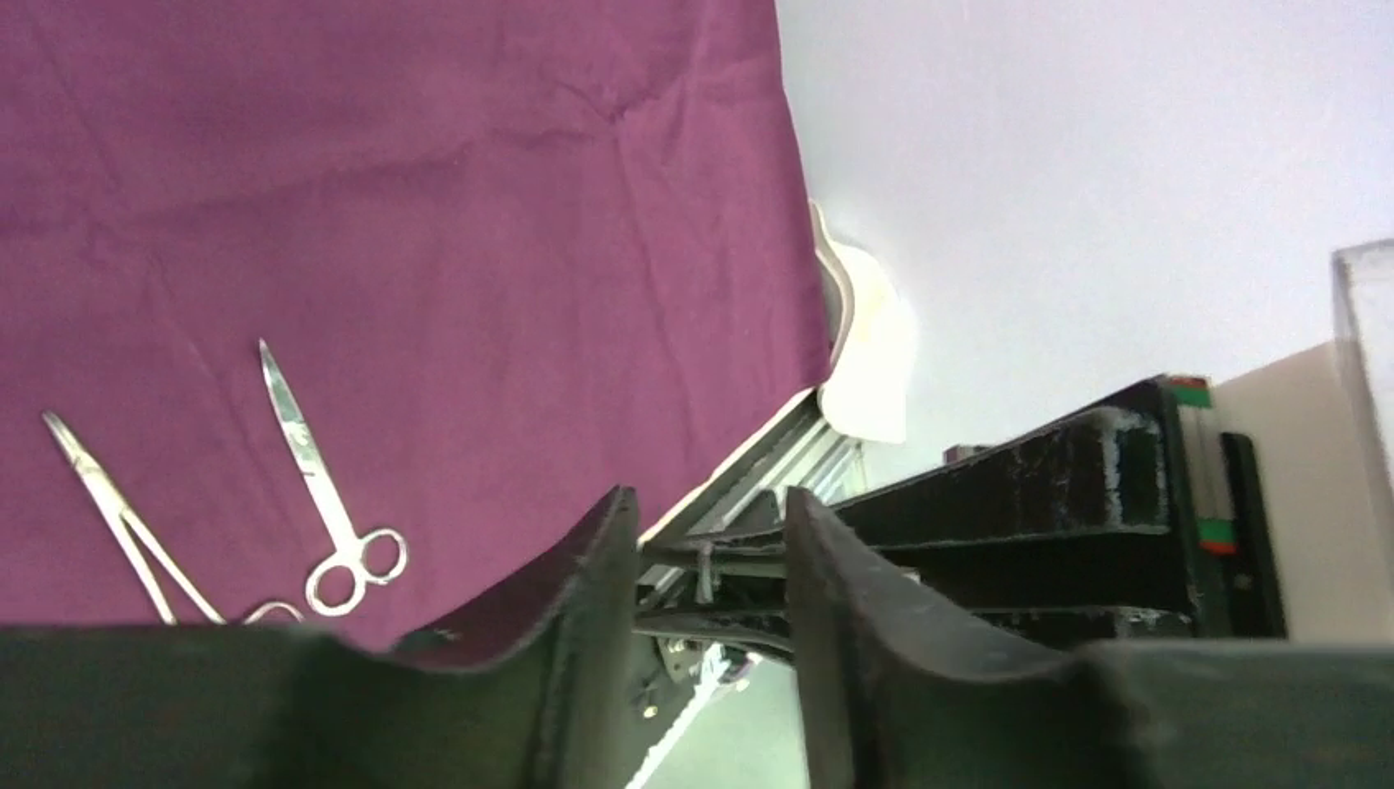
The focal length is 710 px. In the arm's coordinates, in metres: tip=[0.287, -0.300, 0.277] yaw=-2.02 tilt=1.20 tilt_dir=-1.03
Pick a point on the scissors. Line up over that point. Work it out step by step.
Scissors: pixel (350, 546)
Where the gripper would land: (210, 447)
Offset right in the picture ≈ 0.064 m
Offset up in the picture ≈ -0.051 m
Picture right, in the arm's axes = (cos(yaw), sin(yaw)) = (cos(-2.02), sin(-2.02)) = (-0.434, -0.901)
Picture up, in the arm's axes = (-sin(yaw), cos(yaw)) = (0.901, -0.434)
Move = offset right × picture right + offset up × picture up = 0.064 × (-0.434, -0.901) + (-0.051) × (0.901, -0.434) = (-0.074, -0.036) m
Target = tip + move = (0.287, -0.300) + (-0.074, -0.036) = (0.213, -0.336) m
Length of the move = √((-0.074)² + (-0.036)²) = 0.082 m
Lined up before the move (within 0.02 m)? 0.082 ≥ 0.02, so no
